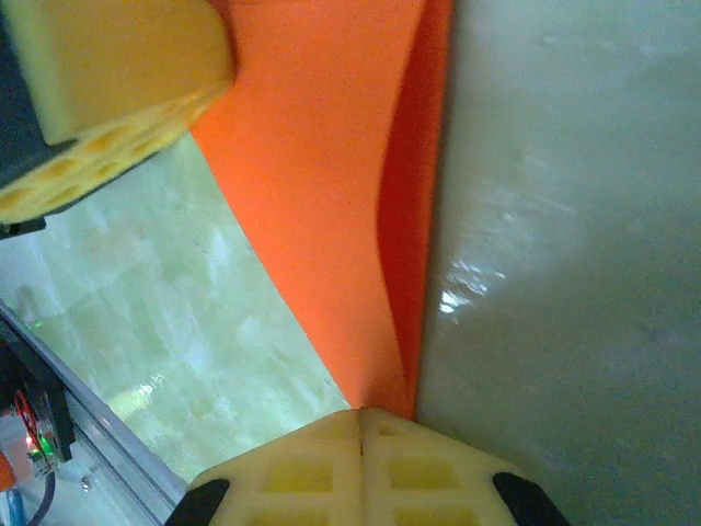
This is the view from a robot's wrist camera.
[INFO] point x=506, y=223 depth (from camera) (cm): 6.4
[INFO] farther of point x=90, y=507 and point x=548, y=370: point x=90, y=507
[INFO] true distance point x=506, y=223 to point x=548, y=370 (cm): 2.4
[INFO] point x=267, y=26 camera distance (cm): 8.0
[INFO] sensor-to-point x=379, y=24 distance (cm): 6.4
